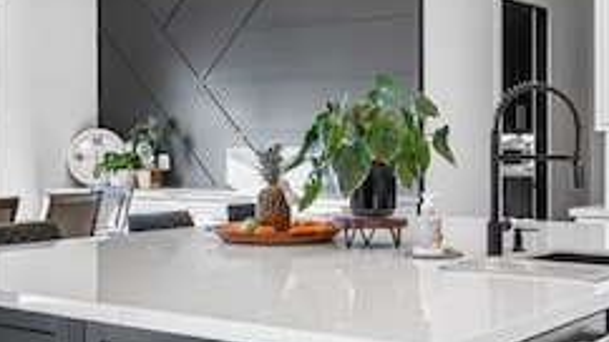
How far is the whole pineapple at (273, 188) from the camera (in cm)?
326.0
